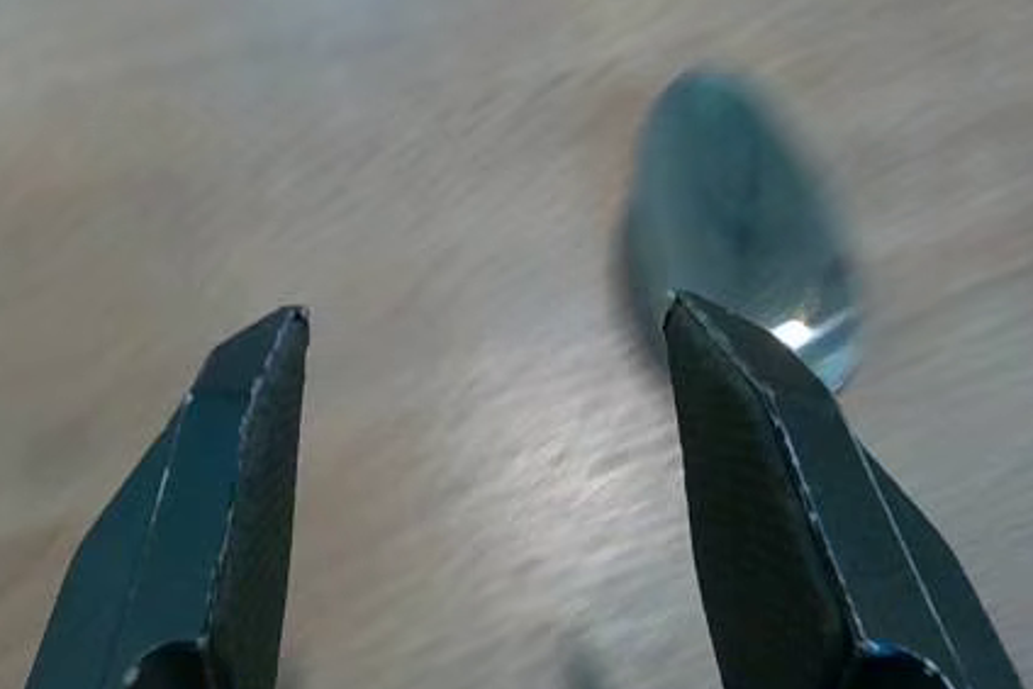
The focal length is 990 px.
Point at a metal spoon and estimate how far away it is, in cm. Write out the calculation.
Position in the image: (732, 222)
Edges: (632, 206), (845, 244)
Apparent size = √((845 - 632)² + (244 - 206)²) = 216 px
True size ≈ 3.8 cm
Depth = focal length × true size / apparent size = 990 × 3.8 / 216 = 17.4 cm
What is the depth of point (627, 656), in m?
0.141
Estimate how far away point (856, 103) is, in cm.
19.8
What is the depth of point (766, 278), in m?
0.175
